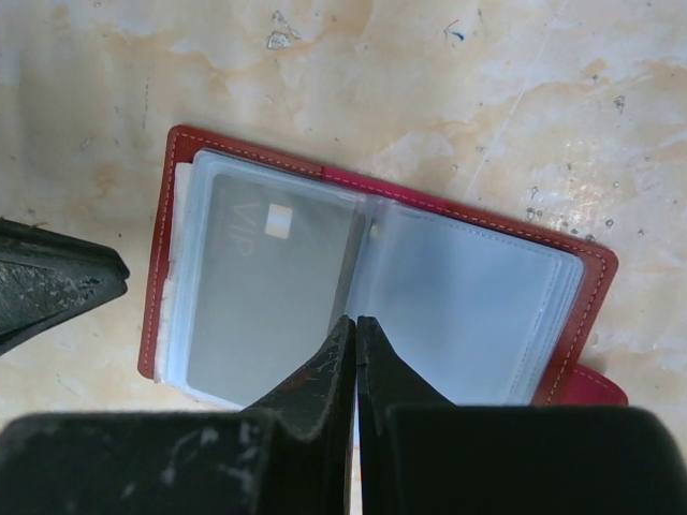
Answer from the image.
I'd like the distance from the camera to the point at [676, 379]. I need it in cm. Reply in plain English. Maybe 15.0 centimetres.
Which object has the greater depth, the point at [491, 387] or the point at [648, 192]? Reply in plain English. The point at [491, 387], by depth.
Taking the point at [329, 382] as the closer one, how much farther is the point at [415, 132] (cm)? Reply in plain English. Roughly 6.2 centimetres farther from the camera.
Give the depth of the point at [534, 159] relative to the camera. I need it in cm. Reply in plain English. It's about 14.5 centimetres away.
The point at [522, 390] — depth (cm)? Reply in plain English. I'd estimate 16.1 centimetres.
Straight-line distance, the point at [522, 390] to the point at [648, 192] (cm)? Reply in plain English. Close to 7.8 centimetres.
